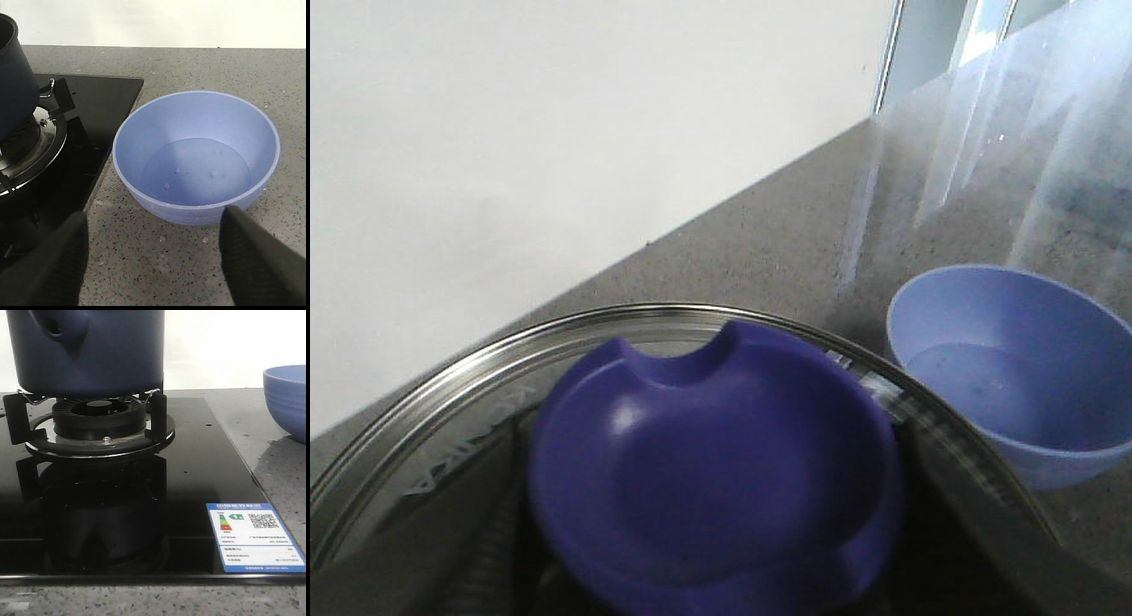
(1) Please compare the surface at [408, 590] and the lid at [709, 475] and say which is nearer to the camera.
Solution: the surface at [408, 590]
(2) Please compare the surface at [409, 522] and the surface at [345, 213] and say which is nearer to the camera.
Solution: the surface at [409, 522]
(3) Please compare the surface at [653, 576] and the surface at [948, 369] and say which is nearer to the camera.
Solution: the surface at [653, 576]
(4) Please compare the surface at [886, 173] and the surface at [904, 572] and say which is nearer to the camera.
Solution: the surface at [904, 572]
